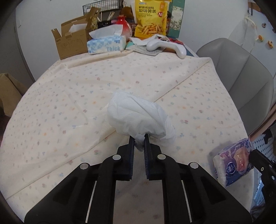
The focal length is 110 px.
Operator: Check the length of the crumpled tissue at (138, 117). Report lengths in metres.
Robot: about 0.093 metres
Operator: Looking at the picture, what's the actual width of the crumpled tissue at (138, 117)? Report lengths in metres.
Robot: about 0.047 metres
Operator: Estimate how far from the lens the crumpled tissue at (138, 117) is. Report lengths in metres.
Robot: about 0.115 metres
